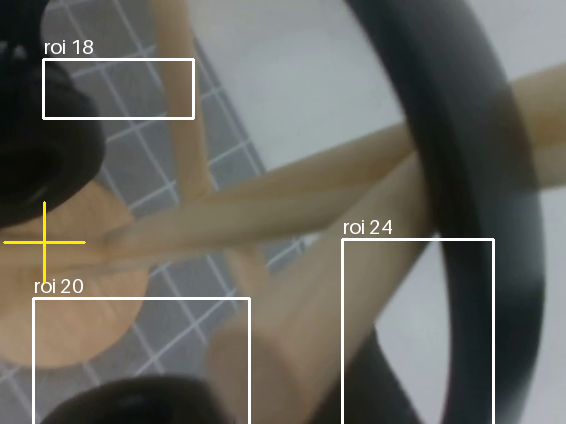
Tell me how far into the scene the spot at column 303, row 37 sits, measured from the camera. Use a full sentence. In this image, the depth of the spot at column 303, row 37 is roughly 17.8 inches.
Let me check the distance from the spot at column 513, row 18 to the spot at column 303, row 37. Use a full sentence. Measured point to point, the spot at column 513, row 18 and the spot at column 303, row 37 are 6.8 inches apart.
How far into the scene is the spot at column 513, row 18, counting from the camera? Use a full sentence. Relative to the camera, the spot at column 513, row 18 sits at a depth of 13.1 inches.
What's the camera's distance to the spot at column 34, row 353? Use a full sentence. The spot at column 34, row 353 is at a depth of 11.6 inches.
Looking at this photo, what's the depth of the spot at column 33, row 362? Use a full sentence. The scene depth at the spot at column 33, row 362 is 11.6 inches.
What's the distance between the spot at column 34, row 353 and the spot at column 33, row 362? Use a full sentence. A straight line from the spot at column 34, row 353 to the spot at column 33, row 362 would be 0.2 inches long.
